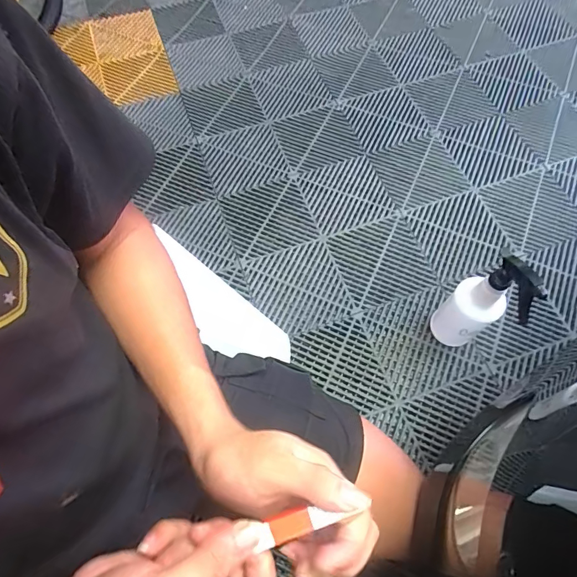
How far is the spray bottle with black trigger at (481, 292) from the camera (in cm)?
70.5
